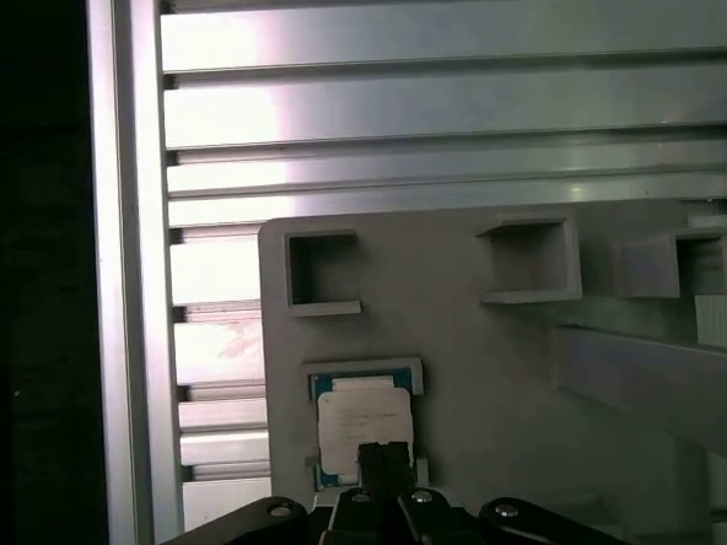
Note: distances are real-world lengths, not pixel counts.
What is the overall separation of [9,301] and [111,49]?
1047mm

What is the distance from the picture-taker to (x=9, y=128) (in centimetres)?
104.2

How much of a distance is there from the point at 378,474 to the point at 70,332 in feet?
3.68

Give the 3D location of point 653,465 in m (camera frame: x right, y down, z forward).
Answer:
(0.146, 0.097, 0.245)

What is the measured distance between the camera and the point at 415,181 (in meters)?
0.25

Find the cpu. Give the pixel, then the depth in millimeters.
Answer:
[356, 422], 223 millimeters

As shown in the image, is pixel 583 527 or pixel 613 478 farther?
pixel 613 478

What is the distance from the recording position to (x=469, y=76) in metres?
0.25

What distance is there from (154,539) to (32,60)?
1.18 m

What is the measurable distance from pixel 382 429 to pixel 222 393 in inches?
3.27

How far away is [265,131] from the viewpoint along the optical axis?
24.8 cm

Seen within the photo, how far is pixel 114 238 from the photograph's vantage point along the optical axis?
241mm

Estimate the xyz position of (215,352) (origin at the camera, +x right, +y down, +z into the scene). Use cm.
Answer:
(-7.5, 4.0, 24.3)

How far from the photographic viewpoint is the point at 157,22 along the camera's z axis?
24.7 centimetres

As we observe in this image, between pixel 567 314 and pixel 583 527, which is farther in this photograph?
pixel 567 314

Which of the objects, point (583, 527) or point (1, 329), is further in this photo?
point (1, 329)

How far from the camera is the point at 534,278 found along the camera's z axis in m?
0.24

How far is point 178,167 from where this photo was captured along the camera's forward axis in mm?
246
